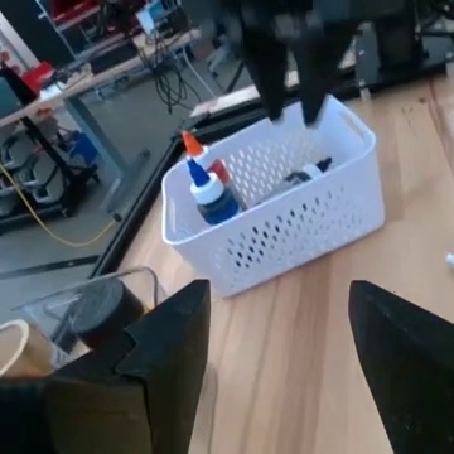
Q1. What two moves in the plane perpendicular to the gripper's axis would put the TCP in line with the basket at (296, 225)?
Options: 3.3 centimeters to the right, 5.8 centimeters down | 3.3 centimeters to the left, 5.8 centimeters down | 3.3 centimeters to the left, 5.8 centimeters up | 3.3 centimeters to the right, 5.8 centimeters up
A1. 3.3 centimeters to the right, 5.8 centimeters down

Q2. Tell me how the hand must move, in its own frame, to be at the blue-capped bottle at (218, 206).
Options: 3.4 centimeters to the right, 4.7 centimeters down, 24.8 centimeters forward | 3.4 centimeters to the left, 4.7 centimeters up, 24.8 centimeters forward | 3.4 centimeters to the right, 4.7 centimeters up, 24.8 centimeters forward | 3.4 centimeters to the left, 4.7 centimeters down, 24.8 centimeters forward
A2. 3.4 centimeters to the left, 4.7 centimeters down, 24.8 centimeters forward

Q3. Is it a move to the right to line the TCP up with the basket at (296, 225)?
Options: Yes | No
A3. Yes

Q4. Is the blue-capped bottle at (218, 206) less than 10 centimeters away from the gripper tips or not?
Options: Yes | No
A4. No

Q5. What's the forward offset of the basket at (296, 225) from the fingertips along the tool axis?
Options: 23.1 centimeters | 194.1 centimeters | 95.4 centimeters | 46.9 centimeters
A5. 23.1 centimeters

